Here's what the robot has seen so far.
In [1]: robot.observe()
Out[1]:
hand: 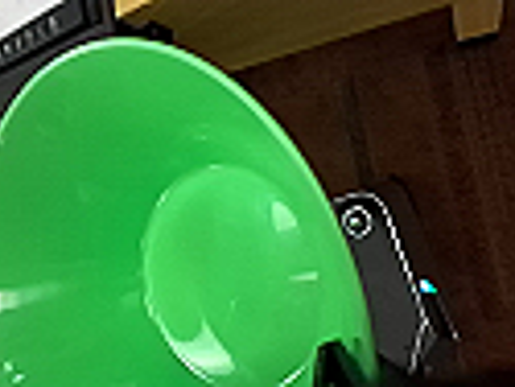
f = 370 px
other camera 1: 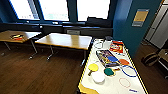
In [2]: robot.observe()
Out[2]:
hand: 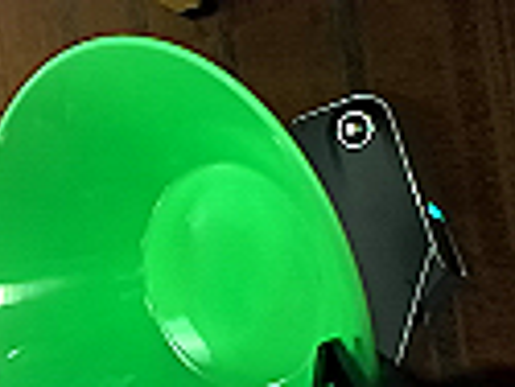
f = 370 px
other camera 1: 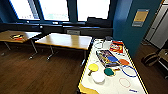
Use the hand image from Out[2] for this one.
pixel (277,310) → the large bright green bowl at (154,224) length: 7.6 cm
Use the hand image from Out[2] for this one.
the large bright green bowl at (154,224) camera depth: 19.0 cm
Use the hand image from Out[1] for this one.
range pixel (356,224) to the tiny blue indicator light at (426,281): 16.3 cm
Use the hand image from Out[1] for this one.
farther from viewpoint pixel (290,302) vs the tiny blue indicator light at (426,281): The tiny blue indicator light at (426,281)
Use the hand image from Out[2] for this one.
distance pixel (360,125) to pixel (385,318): 27.9 cm
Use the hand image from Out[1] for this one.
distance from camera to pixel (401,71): 88.9 cm
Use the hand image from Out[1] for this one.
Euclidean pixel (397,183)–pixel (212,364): 75.4 cm
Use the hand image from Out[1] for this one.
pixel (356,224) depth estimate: 67.7 cm
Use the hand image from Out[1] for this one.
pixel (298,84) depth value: 105.6 cm
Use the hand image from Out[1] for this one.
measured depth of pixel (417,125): 87.5 cm
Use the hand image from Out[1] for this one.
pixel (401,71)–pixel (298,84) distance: 28.9 cm
